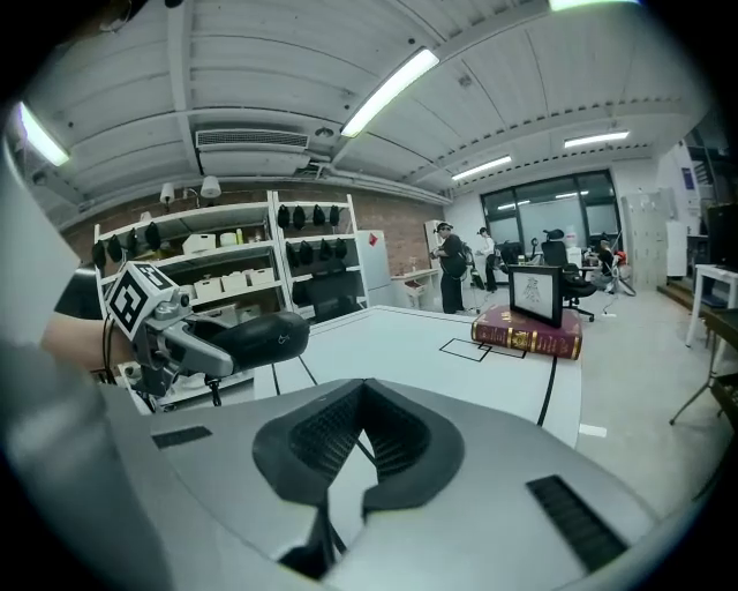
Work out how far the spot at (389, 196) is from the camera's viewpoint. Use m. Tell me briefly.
From the lens, the spot at (389, 196) is about 3.57m away.
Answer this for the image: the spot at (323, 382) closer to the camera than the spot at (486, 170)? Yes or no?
yes
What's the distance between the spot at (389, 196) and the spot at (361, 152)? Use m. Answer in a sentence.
A string stretched from the spot at (389, 196) to the spot at (361, 152) would measure 1.28m.
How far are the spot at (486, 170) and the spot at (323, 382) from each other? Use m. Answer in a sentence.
The direct distance between the spot at (486, 170) and the spot at (323, 382) works out to 5.35m.
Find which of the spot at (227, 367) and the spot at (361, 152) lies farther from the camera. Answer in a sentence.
Comparing how far the spot at (227, 367) and the spot at (361, 152) are from the camera, the farther is the spot at (361, 152).
